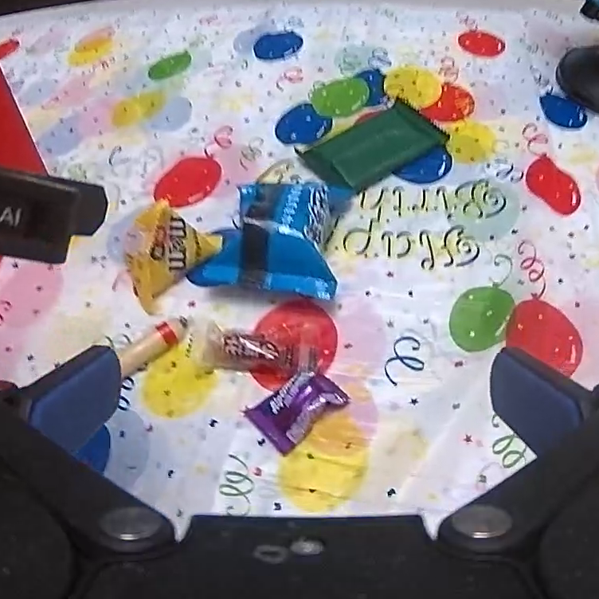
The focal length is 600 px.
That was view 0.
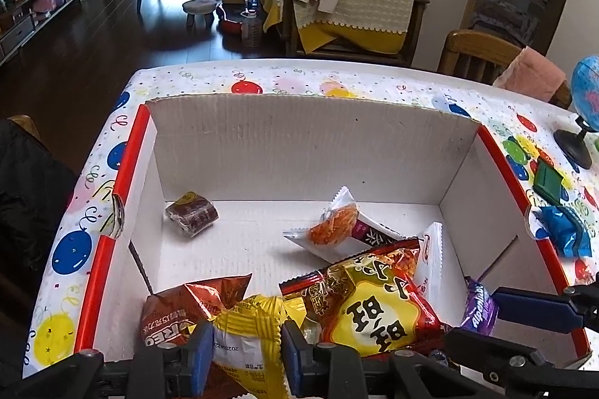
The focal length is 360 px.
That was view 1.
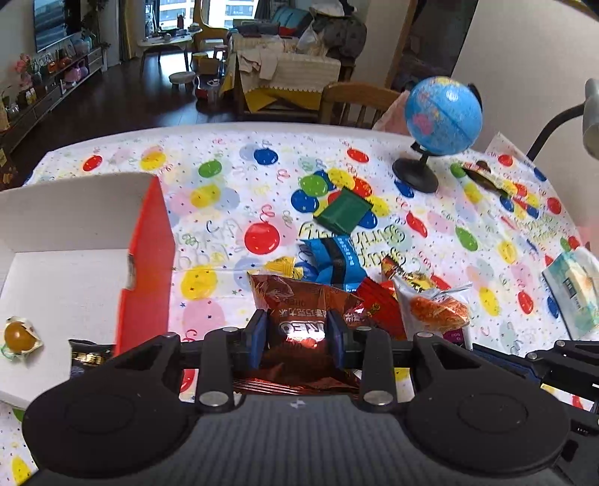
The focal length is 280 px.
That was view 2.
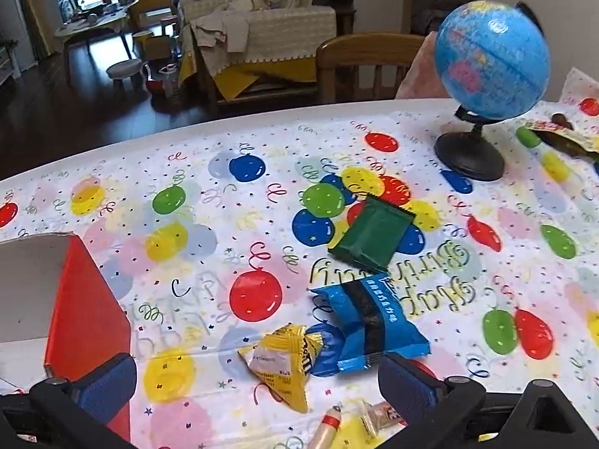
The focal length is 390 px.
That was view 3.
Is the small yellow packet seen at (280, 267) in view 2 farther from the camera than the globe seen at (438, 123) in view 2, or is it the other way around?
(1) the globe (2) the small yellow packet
1
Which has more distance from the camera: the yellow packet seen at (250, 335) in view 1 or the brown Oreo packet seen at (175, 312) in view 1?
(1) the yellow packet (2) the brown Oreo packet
2
